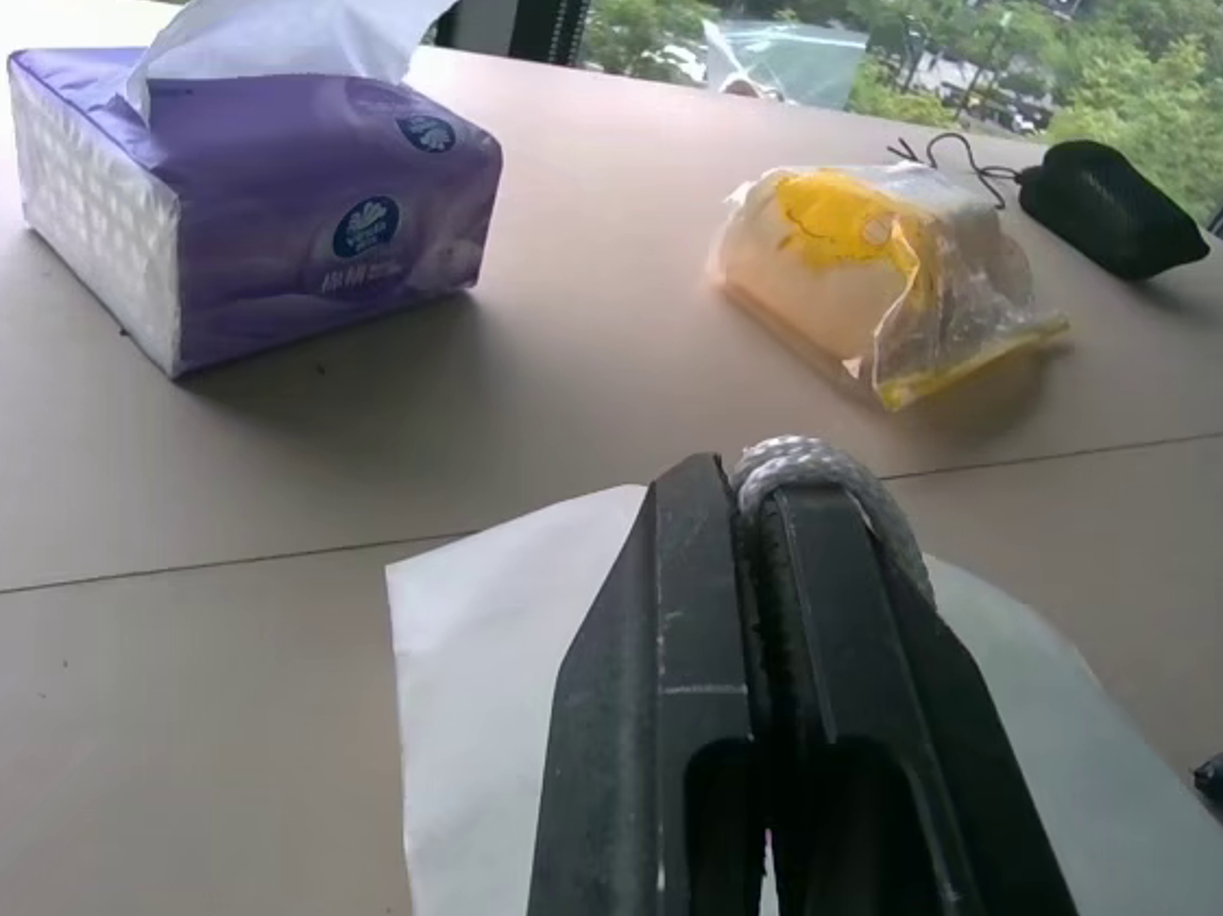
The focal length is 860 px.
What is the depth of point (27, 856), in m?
0.148
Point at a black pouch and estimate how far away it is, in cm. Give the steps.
Location: (1084, 190)
Opposite edges: (1044, 157), (1168, 267)
Apparent size = sqrt((1168 - 1044)^2 + (267 - 157)^2) = 166 px
Actual size ≈ 12.3 cm
Depth = focal length * actual size / apparent size = 860 * 12.3 / 166 = 63.7 cm
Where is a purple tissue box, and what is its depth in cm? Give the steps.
Location: (291, 206)
Opposite edges: (222, 360), (260, 77)
Apparent size = sqrt((260 - 222)^2 + (360 - 77)^2) = 286 px
Actual size ≈ 8.3 cm
Depth = focal length * actual size / apparent size = 860 * 8.3 / 286 = 25.0 cm
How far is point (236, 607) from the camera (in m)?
0.198
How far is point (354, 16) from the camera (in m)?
0.267
